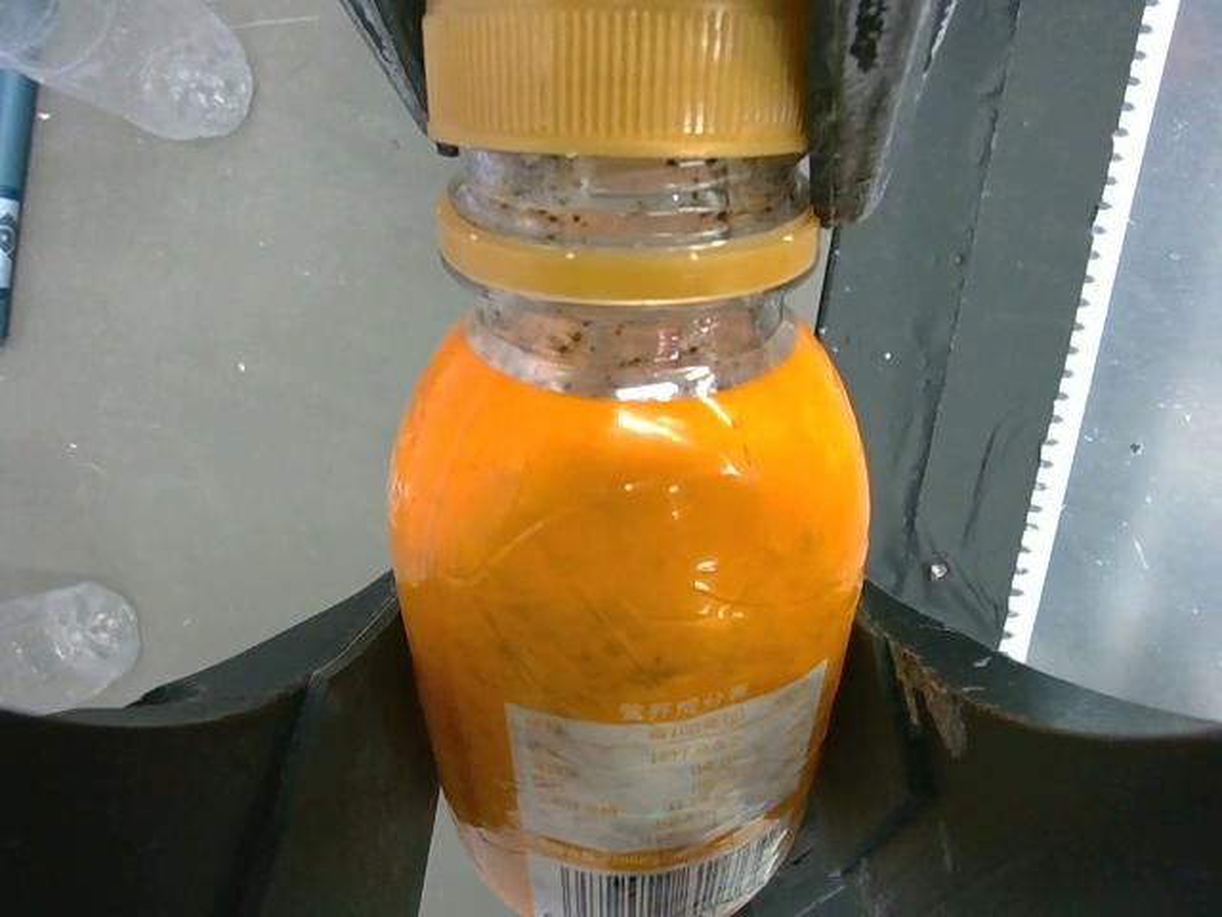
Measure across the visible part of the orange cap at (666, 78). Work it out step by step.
True size ~ 3.3 cm
Opposite edges: (428, 78), (804, 78)
Size in pixels = 804 - 428 = 376 px
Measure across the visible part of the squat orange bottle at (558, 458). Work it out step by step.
True size ~ 5.4 cm
Opposite edges: (394, 458), (862, 458)
Size in pixels = 862 - 394 = 468 px
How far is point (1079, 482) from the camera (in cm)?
35.3
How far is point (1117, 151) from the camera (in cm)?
33.4
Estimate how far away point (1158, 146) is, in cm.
33.3
